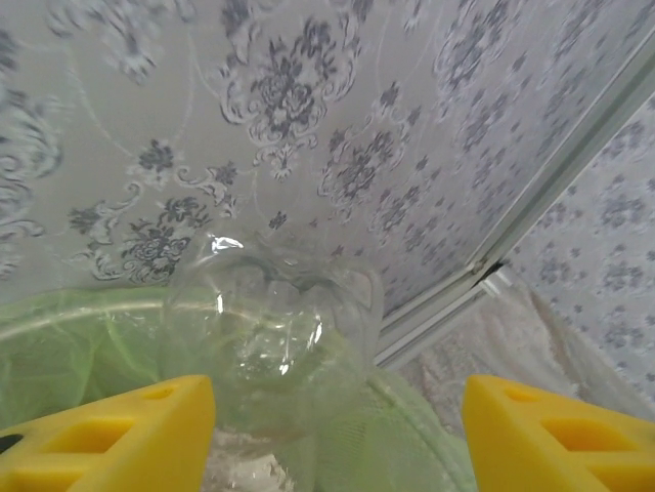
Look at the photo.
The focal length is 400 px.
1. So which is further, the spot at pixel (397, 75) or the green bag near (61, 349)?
The spot at pixel (397, 75), by depth.
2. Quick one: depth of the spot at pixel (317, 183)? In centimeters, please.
21.9 cm, roughly.
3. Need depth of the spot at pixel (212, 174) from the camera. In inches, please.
About 6.5 in from the camera.
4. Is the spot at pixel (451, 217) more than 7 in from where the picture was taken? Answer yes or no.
yes
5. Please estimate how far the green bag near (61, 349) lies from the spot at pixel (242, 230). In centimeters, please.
About 9.2 cm apart.
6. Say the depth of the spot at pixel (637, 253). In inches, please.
The camera is 18.8 in from the spot at pixel (637, 253).
